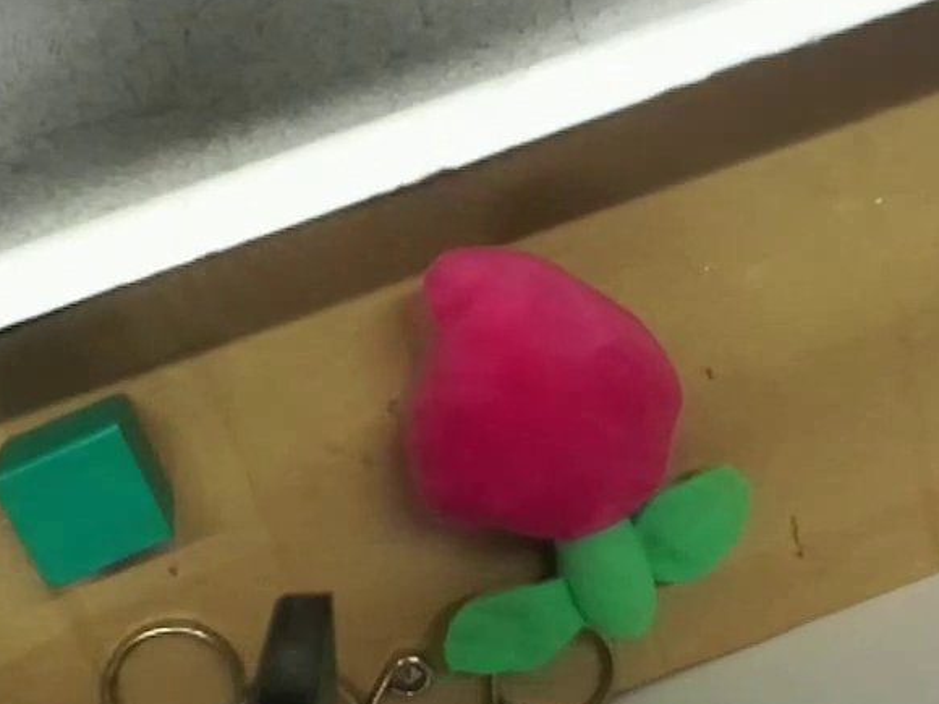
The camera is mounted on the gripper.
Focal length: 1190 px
How wide is the green block, for grasping purposes?
Answer:
0.035 m
What's the distance to the green block from the camera position?
Answer:
0.269 m
What's the distance to the magenta-purple plush toy from the camera position?
Answer:
0.271 m
